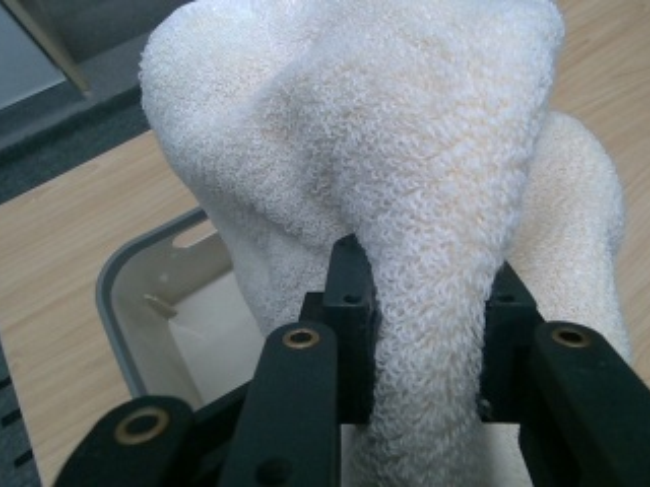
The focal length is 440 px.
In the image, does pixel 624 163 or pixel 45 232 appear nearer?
pixel 624 163

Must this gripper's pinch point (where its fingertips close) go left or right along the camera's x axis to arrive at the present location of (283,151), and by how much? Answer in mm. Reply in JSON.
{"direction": "left", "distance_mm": 30}

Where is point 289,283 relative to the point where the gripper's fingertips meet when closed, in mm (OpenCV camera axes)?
(-29, 3, 7)

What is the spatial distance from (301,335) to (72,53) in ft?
5.759

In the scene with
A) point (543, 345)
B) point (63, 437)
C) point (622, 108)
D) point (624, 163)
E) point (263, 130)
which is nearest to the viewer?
point (543, 345)

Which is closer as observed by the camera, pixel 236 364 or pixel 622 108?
pixel 236 364

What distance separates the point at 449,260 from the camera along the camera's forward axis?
0.261 ft

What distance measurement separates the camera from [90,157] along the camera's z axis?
129.7 cm

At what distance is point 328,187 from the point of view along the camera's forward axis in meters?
0.098

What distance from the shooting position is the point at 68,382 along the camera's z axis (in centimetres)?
38.0

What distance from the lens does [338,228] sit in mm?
101

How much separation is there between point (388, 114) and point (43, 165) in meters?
1.468

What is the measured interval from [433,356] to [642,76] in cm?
53.2

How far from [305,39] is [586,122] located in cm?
42.0

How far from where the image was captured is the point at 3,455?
38.36 inches

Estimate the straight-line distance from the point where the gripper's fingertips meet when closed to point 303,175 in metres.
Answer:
0.036

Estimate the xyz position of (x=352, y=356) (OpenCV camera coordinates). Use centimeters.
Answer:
(0.5, 2.0, 7.6)

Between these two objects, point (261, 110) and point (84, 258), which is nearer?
point (261, 110)

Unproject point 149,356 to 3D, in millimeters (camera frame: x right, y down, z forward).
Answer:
(-122, 79, 320)

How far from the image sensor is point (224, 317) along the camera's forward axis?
38.4 centimetres

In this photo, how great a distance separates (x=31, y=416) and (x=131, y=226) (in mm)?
176

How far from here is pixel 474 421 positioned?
3.08 inches

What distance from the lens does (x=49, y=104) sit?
4.491ft

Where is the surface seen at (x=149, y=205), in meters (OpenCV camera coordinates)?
(-0.170, -0.037, 0.448)

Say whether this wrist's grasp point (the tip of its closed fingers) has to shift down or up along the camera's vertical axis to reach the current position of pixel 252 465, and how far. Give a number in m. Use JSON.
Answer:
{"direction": "down", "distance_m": 0.017}

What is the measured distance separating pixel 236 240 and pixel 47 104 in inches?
59.67

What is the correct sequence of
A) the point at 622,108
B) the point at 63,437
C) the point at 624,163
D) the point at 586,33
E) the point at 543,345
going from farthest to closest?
1. the point at 586,33
2. the point at 622,108
3. the point at 624,163
4. the point at 63,437
5. the point at 543,345
